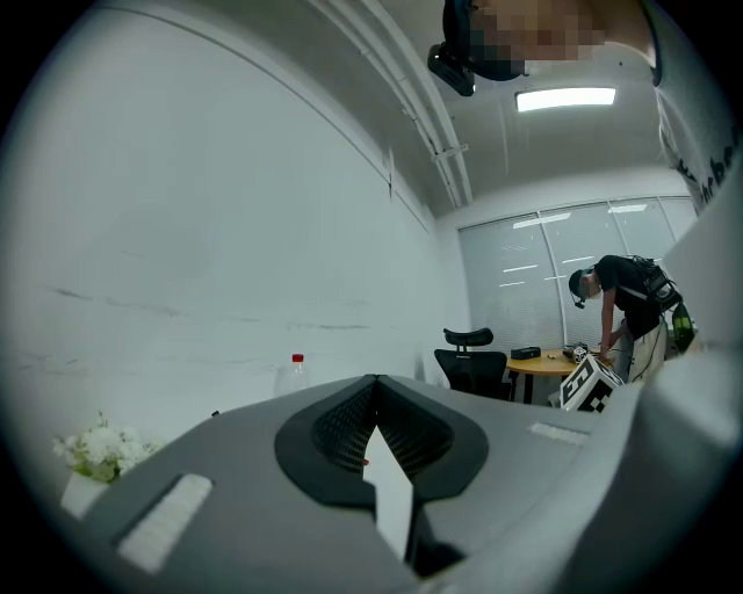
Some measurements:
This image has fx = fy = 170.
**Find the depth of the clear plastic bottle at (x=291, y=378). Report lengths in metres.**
Its depth is about 0.439 metres.

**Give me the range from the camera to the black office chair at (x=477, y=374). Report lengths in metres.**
Close to 1.021 metres.

